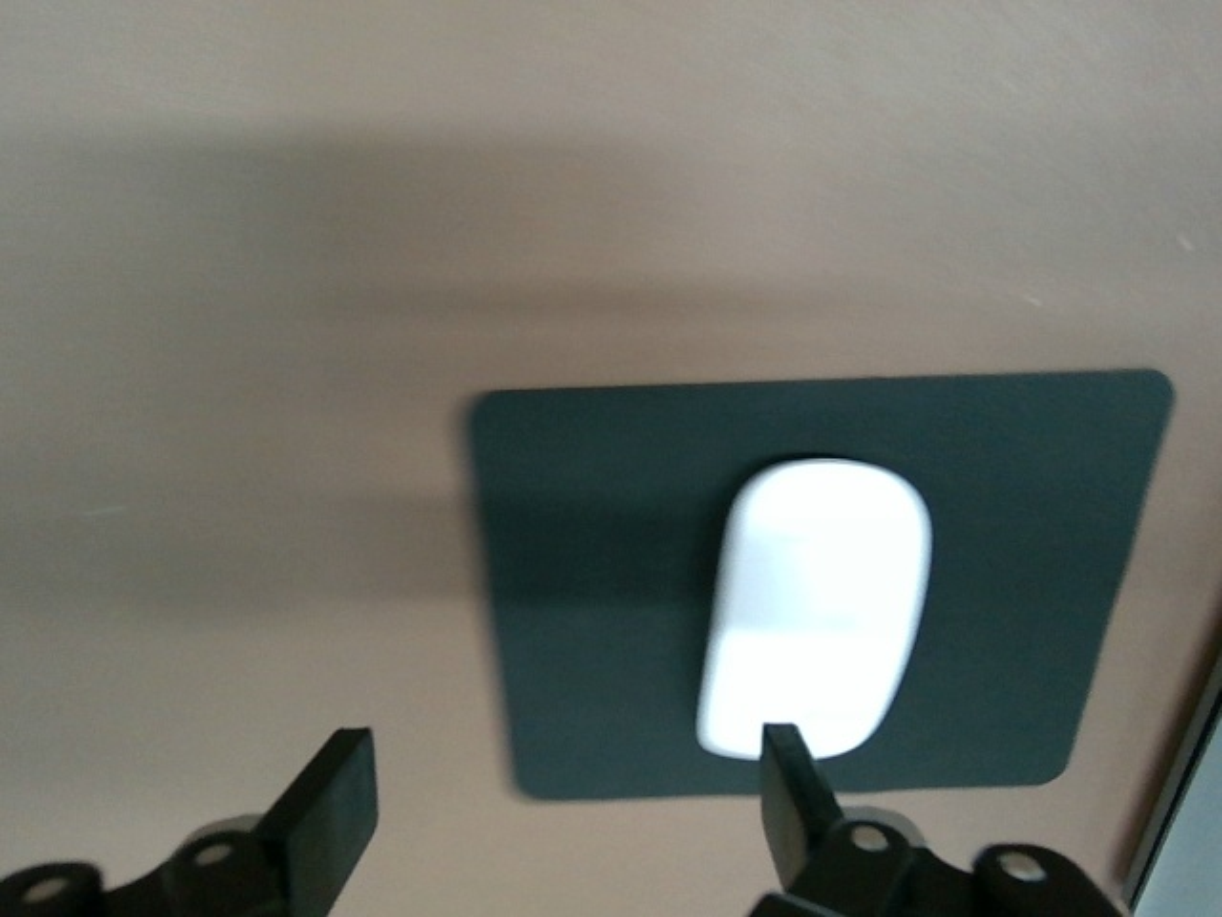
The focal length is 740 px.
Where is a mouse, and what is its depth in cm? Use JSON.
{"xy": [816, 606], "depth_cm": 23.4}
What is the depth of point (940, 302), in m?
0.20
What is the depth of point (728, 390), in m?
0.21
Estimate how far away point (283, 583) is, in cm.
24.0
